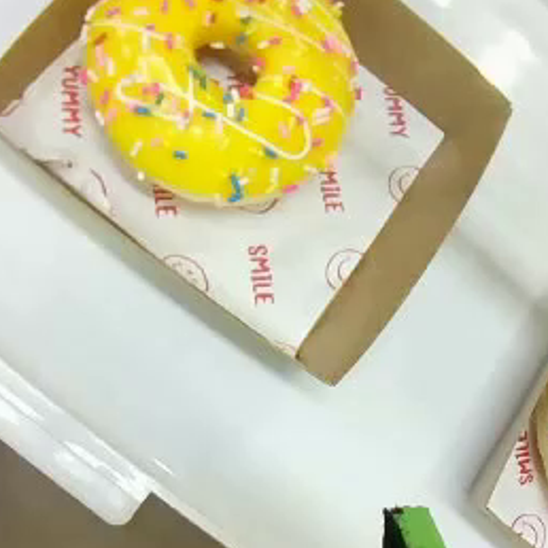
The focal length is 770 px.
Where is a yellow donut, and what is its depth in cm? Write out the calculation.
Location: (219, 143)
Edges: (86, 66), (353, 80)
Apparent span = √((353 - 86)² + (80 - 66)²) = 267 px
True span ≈ 8.7 cm
Distance from the camera = focal length × true span / apparent span = 770 × 8.7 / 267 = 25.1 cm
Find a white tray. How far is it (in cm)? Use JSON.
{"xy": [7, 292], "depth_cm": 23.6}
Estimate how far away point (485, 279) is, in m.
0.282
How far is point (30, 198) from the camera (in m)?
0.244
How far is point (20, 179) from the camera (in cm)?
24.4
